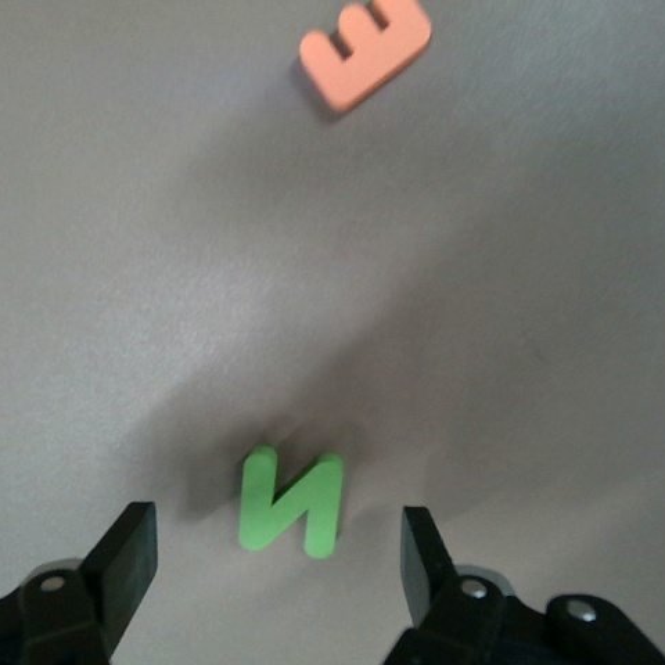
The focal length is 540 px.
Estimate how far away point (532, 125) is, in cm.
14.8
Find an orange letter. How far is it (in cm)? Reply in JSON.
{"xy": [385, 49], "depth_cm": 13.9}
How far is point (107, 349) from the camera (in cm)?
16.3
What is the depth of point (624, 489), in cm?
16.4
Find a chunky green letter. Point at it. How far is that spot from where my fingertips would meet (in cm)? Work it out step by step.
Where the fingertips would meet: pixel (278, 541), depth ≈ 16.4 cm
Chunky green letter: pixel (269, 513), depth ≈ 16.3 cm
Forward = object depth - fingertip depth = 16.3 - 16.4 = -0.1 cm
Right of the fingertips ≈ -0.3 cm
Down from the fingertips ≈ -0.9 cm
Distance = sqrt(forward^2 + right^2 + down^2) = sqrt((-0.1)^2 + (-0.3)^2 + (-0.9)^2) = 1.0 cm
